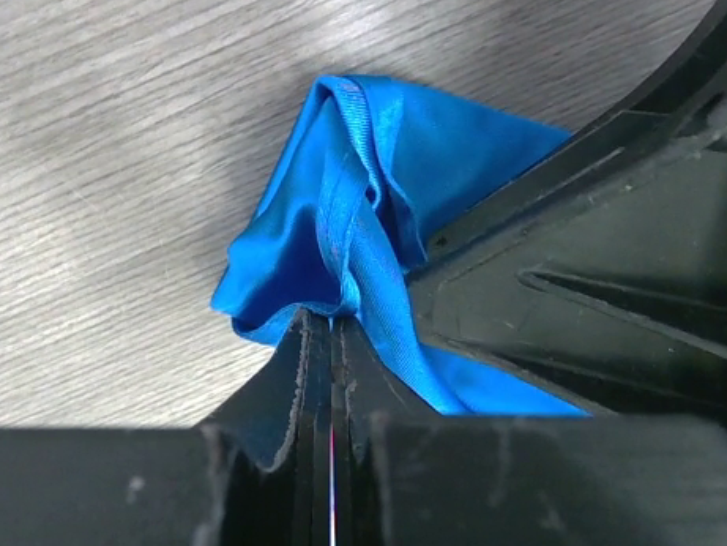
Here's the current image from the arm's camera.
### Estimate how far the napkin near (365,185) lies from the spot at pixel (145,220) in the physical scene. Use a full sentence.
The straight-line distance between the spot at pixel (145,220) and the napkin near (365,185) is 6.2 centimeters.

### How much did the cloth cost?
Can't tell from the photo.

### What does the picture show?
Dark gripper jaws at the bottom edge meet a crumpled blue cloth, with a large black object lying over part of the cloth on the right.

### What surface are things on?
They are on a light grey surface with a wood-grain pattern.

